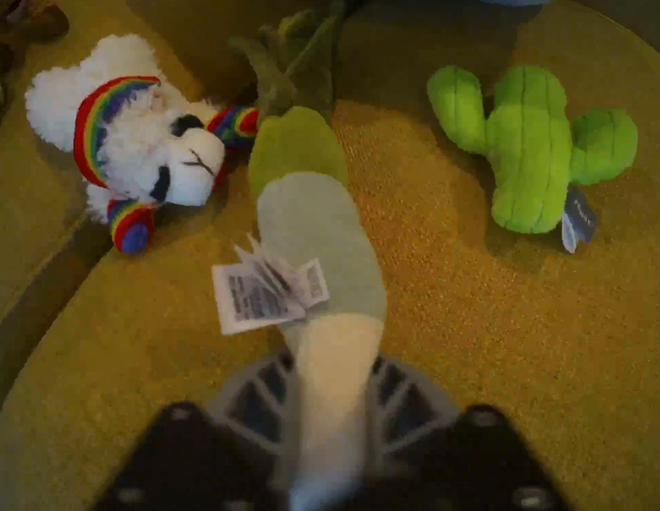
From the lens, the point at (x=443, y=80) is about 6.9 inches away.
From where the picture was taken, the leek at (x=311, y=227) is about 4.4 inches away.
The depth of the point at (x=413, y=178) is 6.7 inches.
Of the point at (x=23, y=265) and the point at (x=208, y=99), the one in front from the camera's view is the point at (x=23, y=265).
In the real scene, the leek at (x=311, y=227) and the point at (x=413, y=178) are separated by 3.3 inches, point to point.
From the camera's viewpoint, the closer of the point at (x=102, y=453) and the point at (x=328, y=310) is the point at (x=328, y=310).
Relative to the camera, the point at (x=215, y=318) sits at a depth of 5.6 inches.
